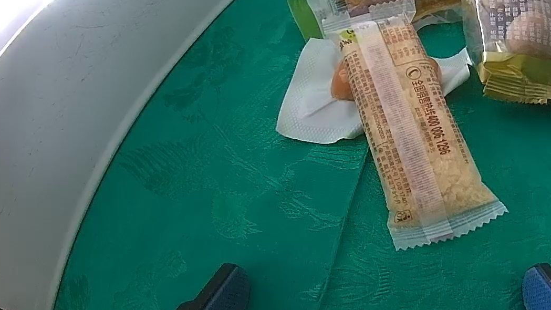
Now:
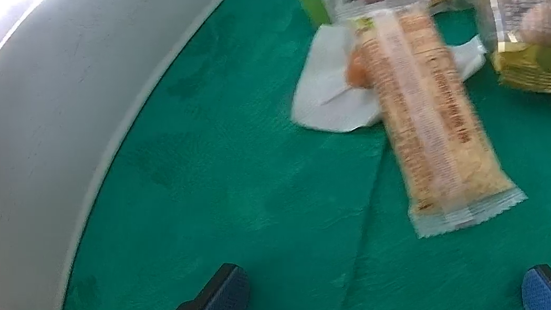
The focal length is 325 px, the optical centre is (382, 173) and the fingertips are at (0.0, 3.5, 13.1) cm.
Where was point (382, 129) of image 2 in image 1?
[365, 141]
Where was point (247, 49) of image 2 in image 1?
[241, 61]
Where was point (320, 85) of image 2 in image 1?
[306, 97]
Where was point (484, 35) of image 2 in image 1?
[471, 47]
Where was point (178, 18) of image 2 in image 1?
[177, 29]
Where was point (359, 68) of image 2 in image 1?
[343, 80]
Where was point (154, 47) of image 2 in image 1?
[152, 56]
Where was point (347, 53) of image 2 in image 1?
[334, 66]
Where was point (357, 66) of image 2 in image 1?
[342, 79]
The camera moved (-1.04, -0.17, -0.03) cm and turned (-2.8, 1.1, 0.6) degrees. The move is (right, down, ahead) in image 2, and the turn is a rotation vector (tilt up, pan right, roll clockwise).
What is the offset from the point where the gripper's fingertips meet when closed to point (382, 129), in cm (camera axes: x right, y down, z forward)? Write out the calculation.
In image 1: (365, 141)
Lens distortion: small
Corrected for the turn = (365, 141) rotated by (2.8, -1.1, -0.6) degrees = (358, 125)
Parallax in x = 358 - 382 = -24 px
Pixels from centre = 358 - 382 = -24 px
Depth = (focal length * move right - pixels from centre * move ahead) / parallax = (325 * (-1.04) - (-24) * (-0.03)) / (-24) = (-338 - 0.72) / (-24) = -338.72 / (-24) = 14.1 cm
Right of the camera = (x - centre x) * depth / focal length = (382 - 382) * 14.1 / 325 = 0.0 cm
Down from the camera = (y - centre y) * depth / focal length = (129 - 173) * 14.1 / 325 = -1.9 cm
From the fingertips = (right, down, depth) - fingertips = (0.0, -1.9, 14.1) - (0.0, 3.5, 13.1) = (0.0, -5.4, 1.0) cm
Between the fingers? no
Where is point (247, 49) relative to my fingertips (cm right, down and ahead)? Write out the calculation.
In image 1: (241, 61)
Lens distortion: too large to triangulate
Depth by eye ≈ 17.6 cm
Right of the camera ≈ -8.3 cm
Down from the camera ≈ -7.6 cm
From the fingertips = (right, down, depth) - fingertips = (-8.3, -7.6, 17.6) - (0.0, 3.5, 13.1) = (-8.3, -11.1, 4.5) cm
Between the fingers? no
